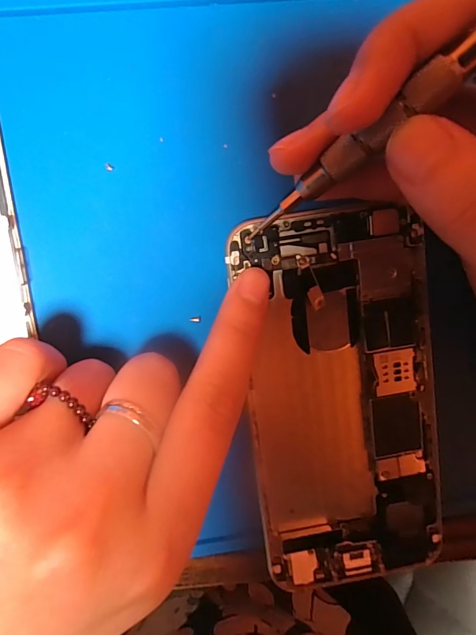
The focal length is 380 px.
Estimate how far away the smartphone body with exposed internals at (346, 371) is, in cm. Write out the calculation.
Opposite edges: (319, 207), (370, 578)
Physical span ≈ 13.4 cm
Span in the image = √((370 − 319)² + (578 − 207)²) = 374 px
Distance = focal length × physical span ÷ span in the image = 380 × 13.4 ÷ 374 = 13.6 cm
